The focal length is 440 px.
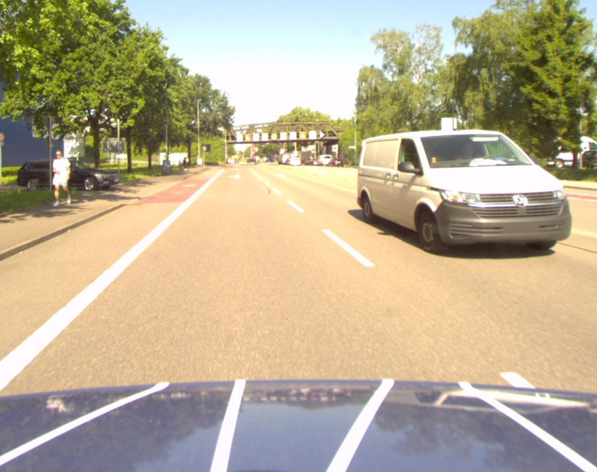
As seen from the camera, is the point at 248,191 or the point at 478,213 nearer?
the point at 478,213

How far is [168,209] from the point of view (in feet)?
46.2

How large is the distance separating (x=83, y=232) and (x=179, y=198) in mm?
8126

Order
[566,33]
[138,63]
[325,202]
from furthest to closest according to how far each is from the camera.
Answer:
[566,33] → [138,63] → [325,202]

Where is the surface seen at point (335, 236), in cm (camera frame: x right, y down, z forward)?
(68, -2, 923)

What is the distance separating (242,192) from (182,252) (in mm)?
12642

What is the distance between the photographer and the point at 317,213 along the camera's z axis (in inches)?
498

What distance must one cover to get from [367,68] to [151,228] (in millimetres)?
54630

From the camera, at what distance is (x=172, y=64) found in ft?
104

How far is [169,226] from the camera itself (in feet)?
35.4

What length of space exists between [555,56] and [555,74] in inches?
45.0

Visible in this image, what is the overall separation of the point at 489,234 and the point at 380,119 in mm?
48064

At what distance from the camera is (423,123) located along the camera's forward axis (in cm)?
5704

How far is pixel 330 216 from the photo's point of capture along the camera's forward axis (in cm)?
1212

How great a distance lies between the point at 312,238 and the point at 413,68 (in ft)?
172

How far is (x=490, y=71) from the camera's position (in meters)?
33.2

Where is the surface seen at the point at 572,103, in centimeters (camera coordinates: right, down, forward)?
(1649, -828, 2827)

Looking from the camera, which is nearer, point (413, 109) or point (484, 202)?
point (484, 202)

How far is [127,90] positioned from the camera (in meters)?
26.2

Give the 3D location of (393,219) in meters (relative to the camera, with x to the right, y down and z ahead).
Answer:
(1.69, -0.34, 8.50)

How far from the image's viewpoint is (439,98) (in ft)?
167

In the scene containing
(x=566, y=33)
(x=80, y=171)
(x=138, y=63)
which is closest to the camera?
(x=80, y=171)

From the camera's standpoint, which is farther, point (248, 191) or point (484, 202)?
point (248, 191)
